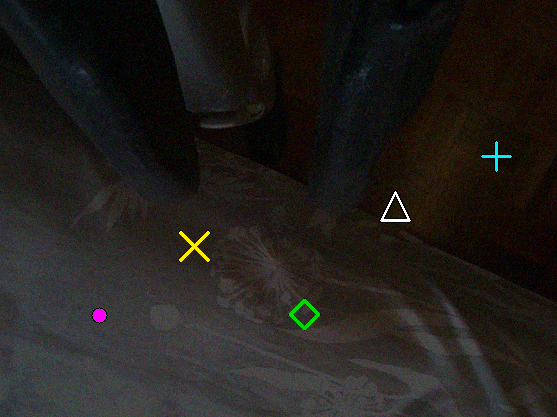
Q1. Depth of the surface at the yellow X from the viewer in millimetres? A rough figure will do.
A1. 255

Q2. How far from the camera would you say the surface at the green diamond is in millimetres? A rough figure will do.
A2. 253

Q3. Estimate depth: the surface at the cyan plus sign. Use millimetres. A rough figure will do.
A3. 685

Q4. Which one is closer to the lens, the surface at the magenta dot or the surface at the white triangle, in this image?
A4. surface at the magenta dot

